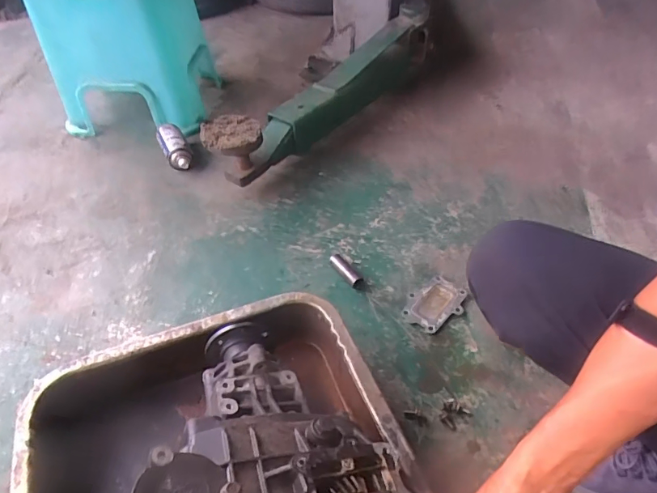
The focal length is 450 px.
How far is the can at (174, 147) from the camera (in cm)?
111.1
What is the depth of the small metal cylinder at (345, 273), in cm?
86.8
